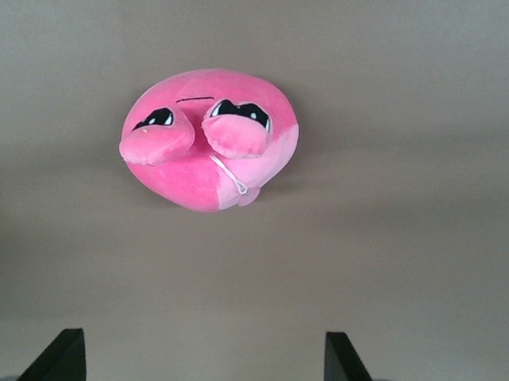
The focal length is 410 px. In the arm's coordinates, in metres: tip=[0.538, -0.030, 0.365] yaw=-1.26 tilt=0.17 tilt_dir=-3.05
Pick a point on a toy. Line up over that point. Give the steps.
Toy: pixel (207, 138)
Where the gripper would land: (230, 189)
Error right in the picture ≈ -0.016 m
Error up in the picture ≈ 0.055 m
Picture right, in the arm's axes = (cos(yaw), sin(yaw)) = (cos(-1.26), sin(-1.26)) = (0.306, -0.952)
Picture up, in the arm's axes = (-sin(yaw), cos(yaw)) = (0.952, 0.306)
Move = error right · picture right + error up · picture up = -0.016 · (0.306, -0.952) + 0.055 · (0.952, 0.306) = (0.047, 0.032) m
New position = tip + move = (0.538, -0.030) + (0.047, 0.032) = (0.585, 0.002) m
Distance to move = √(0.047² + 0.032²) = 0.057 m
Lined up before moving (within 0.02 m)? 0.057 ≥ 0.02, so no
